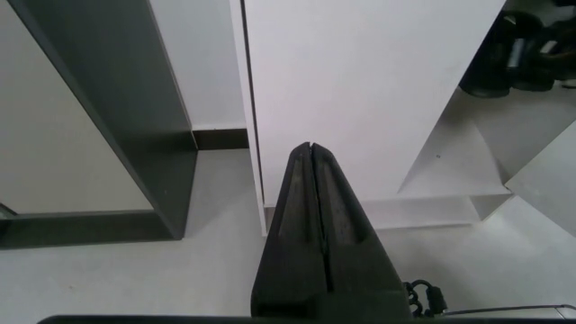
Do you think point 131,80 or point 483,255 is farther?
point 483,255

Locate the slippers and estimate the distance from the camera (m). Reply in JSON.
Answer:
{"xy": [522, 58], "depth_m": 0.411}

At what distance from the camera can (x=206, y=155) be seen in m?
0.780

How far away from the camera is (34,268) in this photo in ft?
1.953

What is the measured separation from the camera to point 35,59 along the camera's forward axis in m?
0.293

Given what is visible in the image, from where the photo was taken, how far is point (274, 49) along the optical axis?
30.2cm

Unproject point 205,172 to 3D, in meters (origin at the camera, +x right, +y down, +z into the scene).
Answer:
(-0.207, 0.015, 0.745)

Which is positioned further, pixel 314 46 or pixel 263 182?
pixel 263 182

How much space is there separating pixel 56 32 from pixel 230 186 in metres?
0.476

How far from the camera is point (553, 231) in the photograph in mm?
660

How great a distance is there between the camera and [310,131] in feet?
1.308

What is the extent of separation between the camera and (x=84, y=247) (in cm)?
62.2

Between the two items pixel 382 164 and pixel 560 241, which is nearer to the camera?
pixel 382 164

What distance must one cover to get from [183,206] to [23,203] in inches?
10.49

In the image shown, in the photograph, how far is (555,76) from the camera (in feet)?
1.314

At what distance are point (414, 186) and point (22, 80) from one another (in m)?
0.596

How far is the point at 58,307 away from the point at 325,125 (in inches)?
23.90

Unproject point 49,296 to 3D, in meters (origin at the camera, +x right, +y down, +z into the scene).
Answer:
(-0.461, 0.252, 0.565)
